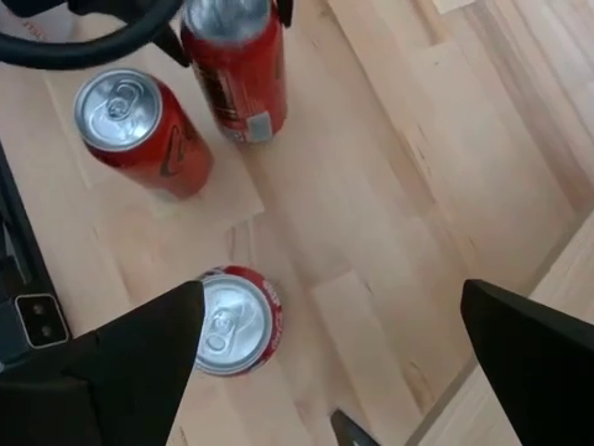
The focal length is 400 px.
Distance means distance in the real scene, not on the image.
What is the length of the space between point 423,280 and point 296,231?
0.12 meters

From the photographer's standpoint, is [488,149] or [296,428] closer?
[296,428]

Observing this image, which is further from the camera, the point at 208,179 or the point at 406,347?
the point at 208,179

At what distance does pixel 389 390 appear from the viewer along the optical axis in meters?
0.33

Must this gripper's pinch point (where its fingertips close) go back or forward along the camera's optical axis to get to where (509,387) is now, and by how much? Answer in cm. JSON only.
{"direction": "back", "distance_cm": 2.3}

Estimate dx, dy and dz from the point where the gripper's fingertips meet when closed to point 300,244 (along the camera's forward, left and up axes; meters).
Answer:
(0.243, 0.008, 0.000)

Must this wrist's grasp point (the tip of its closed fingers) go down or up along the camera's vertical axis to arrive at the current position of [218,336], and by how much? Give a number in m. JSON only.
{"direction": "down", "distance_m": 0.043}

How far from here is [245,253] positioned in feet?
1.15

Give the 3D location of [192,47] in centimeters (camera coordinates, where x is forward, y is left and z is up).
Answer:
(24.4, 6.4, 10.6)

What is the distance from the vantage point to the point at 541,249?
35.0 cm

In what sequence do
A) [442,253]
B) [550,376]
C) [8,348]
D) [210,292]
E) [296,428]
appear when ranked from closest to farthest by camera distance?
[550,376], [210,292], [8,348], [296,428], [442,253]

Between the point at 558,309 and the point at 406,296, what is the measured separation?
0.497 ft

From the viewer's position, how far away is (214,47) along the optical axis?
23.8 cm

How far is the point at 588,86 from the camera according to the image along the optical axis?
374 millimetres

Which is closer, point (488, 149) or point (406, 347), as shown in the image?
point (406, 347)

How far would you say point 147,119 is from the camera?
0.24 metres

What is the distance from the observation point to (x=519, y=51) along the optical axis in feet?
1.25

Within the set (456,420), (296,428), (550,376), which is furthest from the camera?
(296,428)

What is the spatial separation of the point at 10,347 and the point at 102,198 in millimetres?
137

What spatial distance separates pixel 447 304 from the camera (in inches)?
13.51

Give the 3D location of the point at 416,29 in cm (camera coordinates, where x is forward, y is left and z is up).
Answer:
(38.4, -11.5, 18.6)

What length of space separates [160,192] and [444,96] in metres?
0.27

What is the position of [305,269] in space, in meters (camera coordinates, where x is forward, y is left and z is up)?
(0.349, -0.007, -0.040)

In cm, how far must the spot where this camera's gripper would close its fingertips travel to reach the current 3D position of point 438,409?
12.6

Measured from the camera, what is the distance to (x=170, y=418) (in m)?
0.09

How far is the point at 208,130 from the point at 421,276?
0.23m

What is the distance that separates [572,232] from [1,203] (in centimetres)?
43.9
